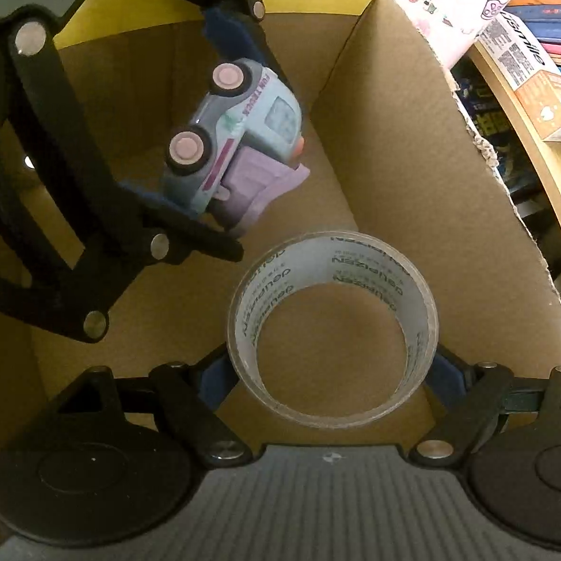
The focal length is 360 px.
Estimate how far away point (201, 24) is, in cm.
11.9
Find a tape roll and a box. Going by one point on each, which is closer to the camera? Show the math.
Tape roll: at (348, 257), depth ≈ 14.0 cm
Box: at (554, 107), depth ≈ 24.8 cm
Depths: 14.0 < 24.8
Closer to the camera: tape roll
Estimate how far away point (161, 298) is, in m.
0.172
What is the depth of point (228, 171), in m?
0.106
